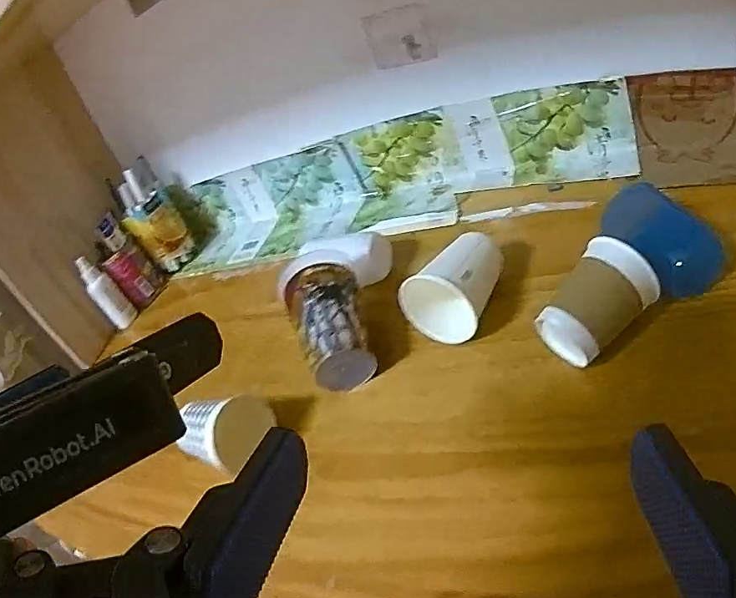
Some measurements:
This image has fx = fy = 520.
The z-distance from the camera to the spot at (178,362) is 136 millimeters.
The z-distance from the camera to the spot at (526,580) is 273 millimeters.
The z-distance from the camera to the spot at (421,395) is 419 millimeters.
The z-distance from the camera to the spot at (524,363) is 394 millimeters.
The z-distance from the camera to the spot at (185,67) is 634 millimeters.
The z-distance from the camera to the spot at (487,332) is 434 millimeters.
